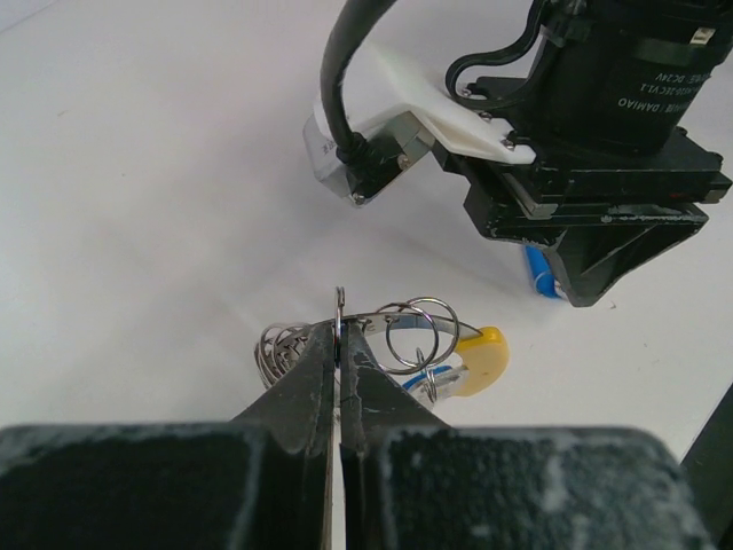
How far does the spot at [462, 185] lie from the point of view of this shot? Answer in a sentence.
The spot at [462, 185] has a depth from the camera of 14 in.
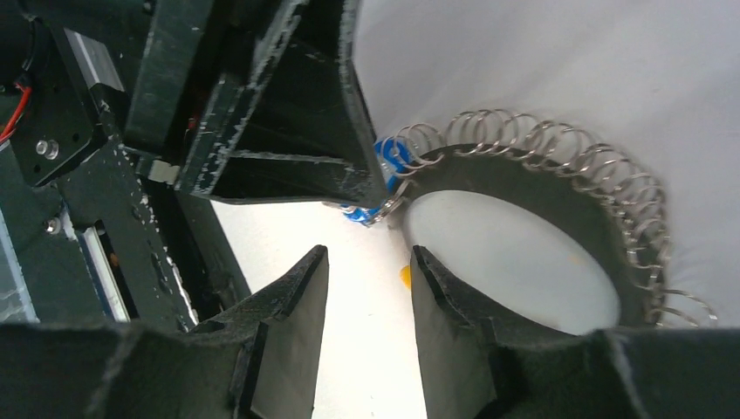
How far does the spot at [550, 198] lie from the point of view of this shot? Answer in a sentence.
The spot at [550, 198] has a depth from the camera of 7 in.
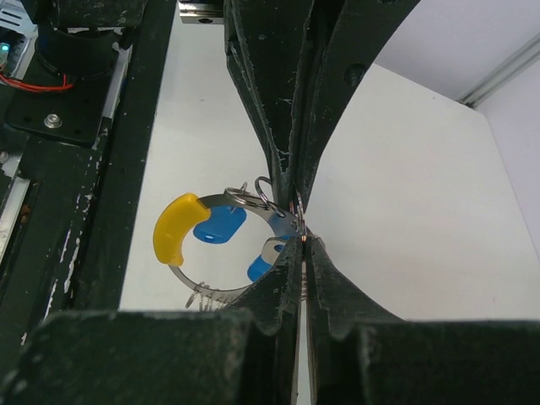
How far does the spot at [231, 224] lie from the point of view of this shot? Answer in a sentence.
The spot at [231, 224] has a depth from the camera of 8 in.
